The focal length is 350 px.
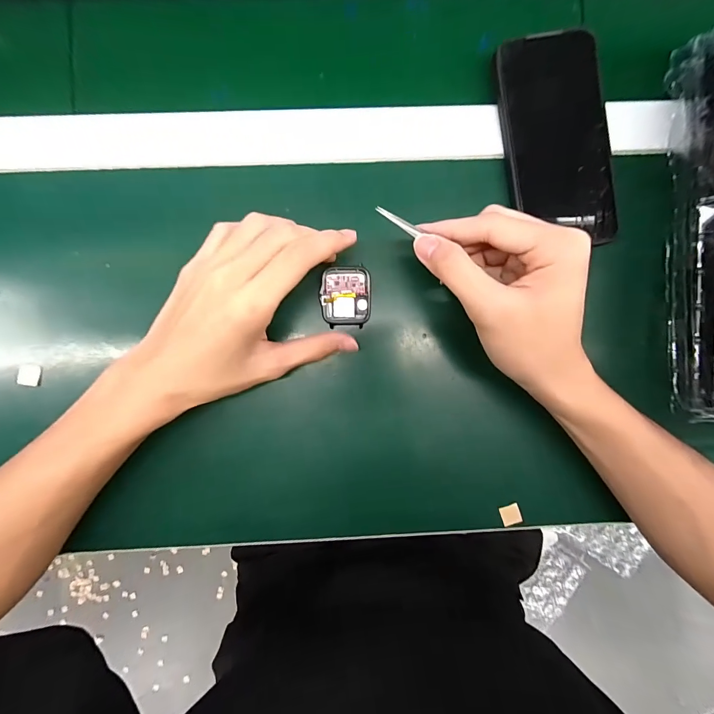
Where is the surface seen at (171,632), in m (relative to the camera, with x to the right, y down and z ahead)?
(-0.532, 0.791, 1.018)

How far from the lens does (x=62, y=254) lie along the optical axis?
0.886 metres

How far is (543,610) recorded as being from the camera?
977 mm

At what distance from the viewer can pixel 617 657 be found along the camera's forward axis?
1.061 meters

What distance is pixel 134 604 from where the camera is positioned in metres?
1.017

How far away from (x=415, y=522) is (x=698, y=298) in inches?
11.51

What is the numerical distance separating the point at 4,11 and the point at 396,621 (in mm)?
1211

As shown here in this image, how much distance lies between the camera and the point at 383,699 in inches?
16.03

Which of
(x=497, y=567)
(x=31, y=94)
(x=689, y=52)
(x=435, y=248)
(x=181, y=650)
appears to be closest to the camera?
(x=435, y=248)

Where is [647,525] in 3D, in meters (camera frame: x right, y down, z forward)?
(0.216, 0.126, 0.263)

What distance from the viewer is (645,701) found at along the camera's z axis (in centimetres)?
100.5

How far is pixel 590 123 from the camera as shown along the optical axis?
27.8cm

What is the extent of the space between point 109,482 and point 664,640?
1.400m

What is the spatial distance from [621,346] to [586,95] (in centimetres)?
21.1

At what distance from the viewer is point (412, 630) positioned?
445 millimetres

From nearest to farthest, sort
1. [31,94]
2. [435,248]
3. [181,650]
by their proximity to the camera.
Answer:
[435,248], [31,94], [181,650]

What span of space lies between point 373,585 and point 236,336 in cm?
41.2

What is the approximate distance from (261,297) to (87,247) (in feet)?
3.367

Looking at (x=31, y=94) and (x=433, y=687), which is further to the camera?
(x=31, y=94)

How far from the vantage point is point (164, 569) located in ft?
3.344

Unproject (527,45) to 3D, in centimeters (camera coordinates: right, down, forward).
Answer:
(13.1, -23.8, 27.1)

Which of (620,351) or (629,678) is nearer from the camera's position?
(620,351)

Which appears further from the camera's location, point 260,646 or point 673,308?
point 260,646
